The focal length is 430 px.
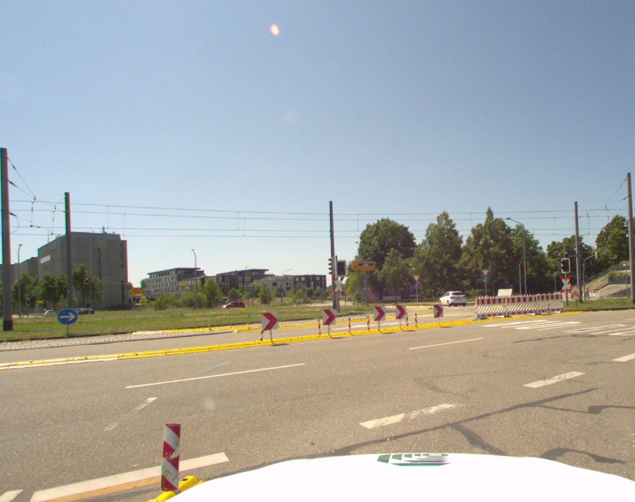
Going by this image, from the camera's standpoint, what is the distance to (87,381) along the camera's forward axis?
28.1 ft

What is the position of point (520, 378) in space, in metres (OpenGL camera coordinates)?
(3.35, -2.07, -6.53)

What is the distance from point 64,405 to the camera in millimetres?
6770

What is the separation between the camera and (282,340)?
1317 cm

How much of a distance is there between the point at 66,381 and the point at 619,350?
11021 mm

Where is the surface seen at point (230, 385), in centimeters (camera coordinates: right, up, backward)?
(-137, -224, -758)

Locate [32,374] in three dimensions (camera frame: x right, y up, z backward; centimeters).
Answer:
(-542, -245, -974)

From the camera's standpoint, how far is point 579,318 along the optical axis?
17.8m

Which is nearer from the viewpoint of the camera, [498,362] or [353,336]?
[498,362]

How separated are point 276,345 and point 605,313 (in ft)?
55.5

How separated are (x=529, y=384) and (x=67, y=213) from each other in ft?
111

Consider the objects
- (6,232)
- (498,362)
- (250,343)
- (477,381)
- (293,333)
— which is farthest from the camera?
(6,232)

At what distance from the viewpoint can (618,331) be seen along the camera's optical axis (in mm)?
11893

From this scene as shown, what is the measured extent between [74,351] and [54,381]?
4902 mm

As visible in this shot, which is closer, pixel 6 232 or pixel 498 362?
pixel 498 362

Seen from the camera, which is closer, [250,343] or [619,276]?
[250,343]

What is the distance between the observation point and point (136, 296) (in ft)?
267

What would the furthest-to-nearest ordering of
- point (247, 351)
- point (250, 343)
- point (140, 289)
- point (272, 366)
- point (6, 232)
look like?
point (140, 289)
point (6, 232)
point (250, 343)
point (247, 351)
point (272, 366)

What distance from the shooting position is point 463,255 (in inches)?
2316

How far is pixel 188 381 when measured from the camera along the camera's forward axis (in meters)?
8.00

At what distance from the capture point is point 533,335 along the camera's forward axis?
1206cm

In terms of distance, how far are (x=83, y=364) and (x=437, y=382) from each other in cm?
828

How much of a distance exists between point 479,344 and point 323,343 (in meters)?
4.28
